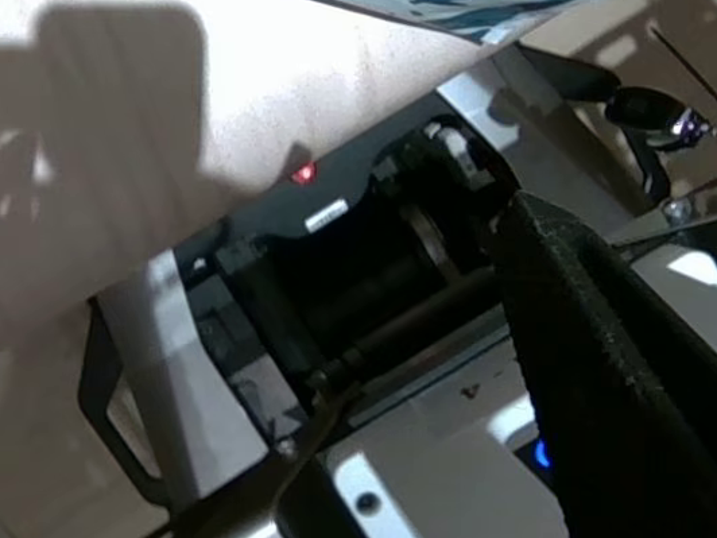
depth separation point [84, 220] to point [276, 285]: 576 mm
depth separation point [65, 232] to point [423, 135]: 592 mm
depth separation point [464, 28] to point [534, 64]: 535 mm
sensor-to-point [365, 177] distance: 808 mm
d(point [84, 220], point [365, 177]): 561 mm
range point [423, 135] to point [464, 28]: 577 mm
